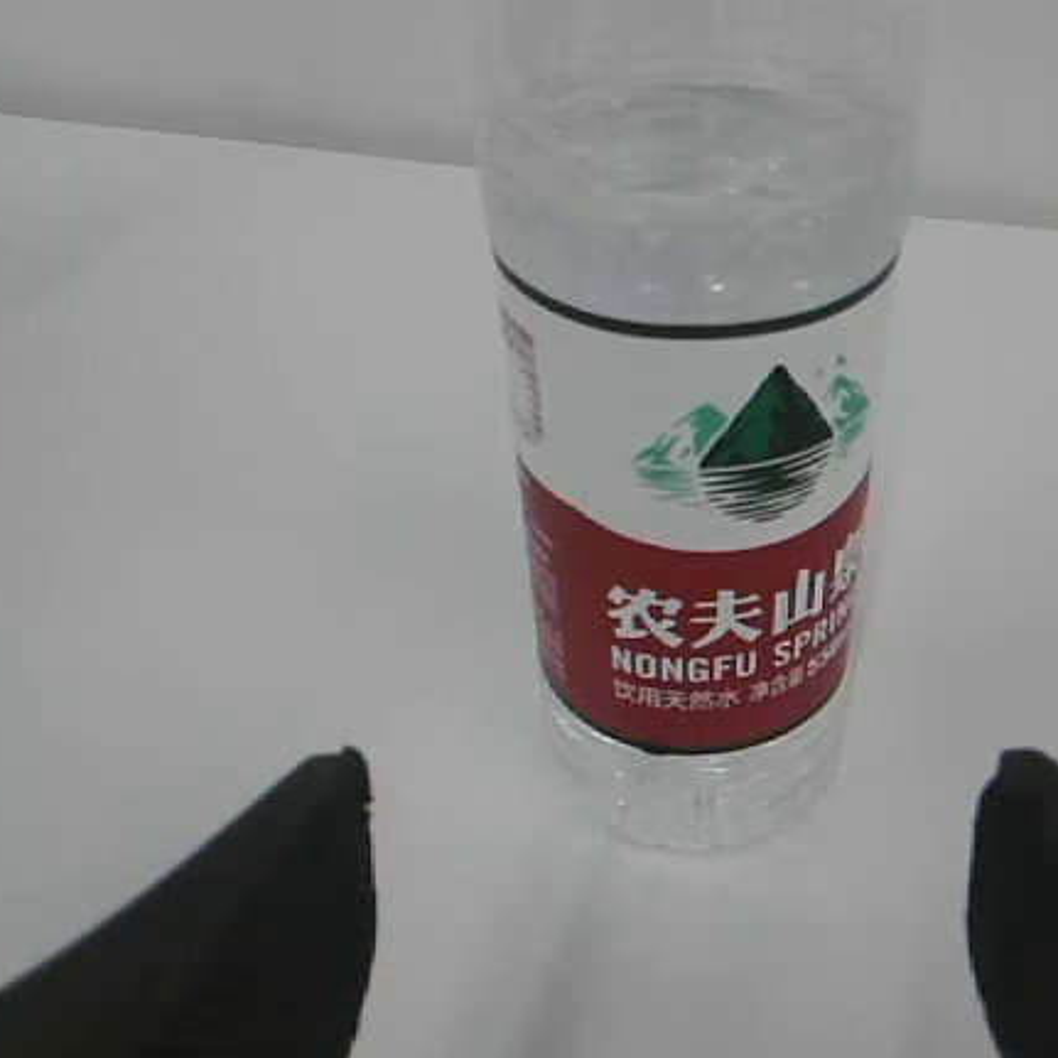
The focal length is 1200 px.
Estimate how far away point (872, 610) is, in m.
0.298
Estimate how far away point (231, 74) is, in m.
0.511
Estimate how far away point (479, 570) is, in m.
0.309
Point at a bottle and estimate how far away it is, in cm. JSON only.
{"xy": [695, 160], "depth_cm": 15.4}
